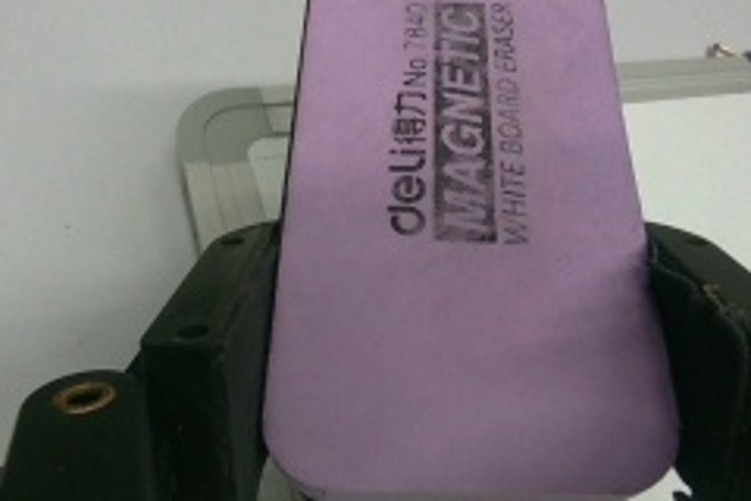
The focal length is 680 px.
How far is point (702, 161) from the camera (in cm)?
22.0
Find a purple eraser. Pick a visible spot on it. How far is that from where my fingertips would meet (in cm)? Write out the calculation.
Where the fingertips would meet: pixel (449, 296), depth ≈ 11.4 cm
Purple eraser: pixel (470, 383), depth ≈ 7.8 cm
Ahead = object depth − fingertip depth = 7.8 − 11.4 = -3.6 cm
Right of the fingertips ≈ 0.0 cm
Down from the fingertips ≈ 0.8 cm
Total distance = √(ahead² + right² + down²) = √((-3.6)² + 0.0² + 0.8²) = 3.7 cm
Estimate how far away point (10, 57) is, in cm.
19.3
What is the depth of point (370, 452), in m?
0.07
